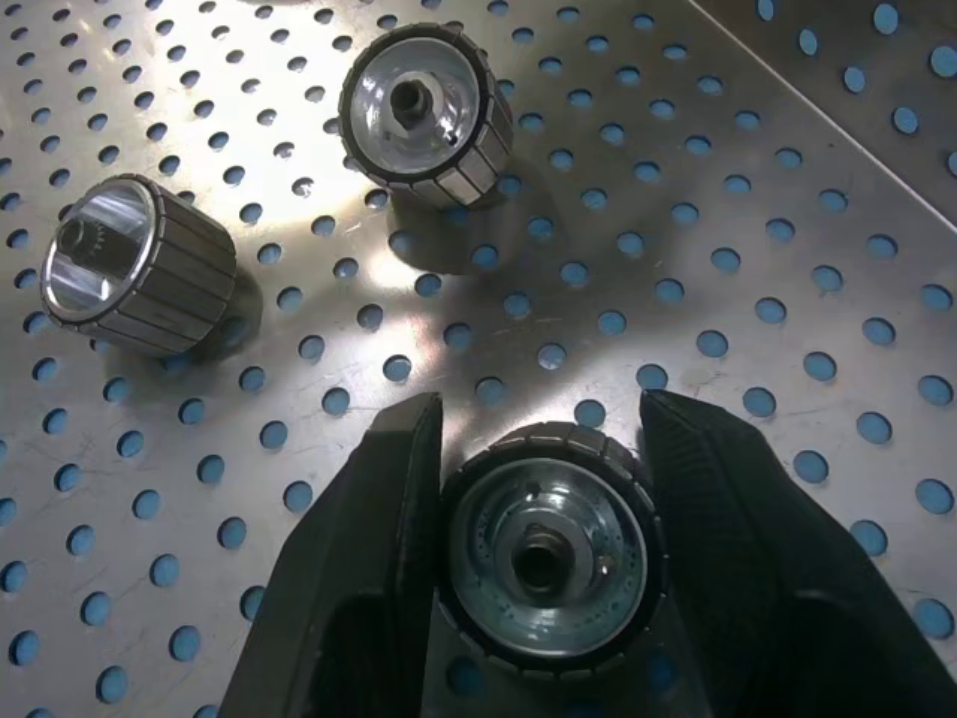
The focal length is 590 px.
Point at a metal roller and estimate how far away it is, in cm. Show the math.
Pixel: (138, 275)
Edges: (109, 339), (173, 196)
Size in the image = √((173 − 109)² + (339 − 196)²) = 157 px
Physical size ≈ 3.2 cm
Depth = focal length × physical size ÷ size in the image = 590 × 3.2 ÷ 157 = 12.0 cm
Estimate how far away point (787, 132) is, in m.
0.128
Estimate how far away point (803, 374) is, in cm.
10.9
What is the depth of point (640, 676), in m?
0.096
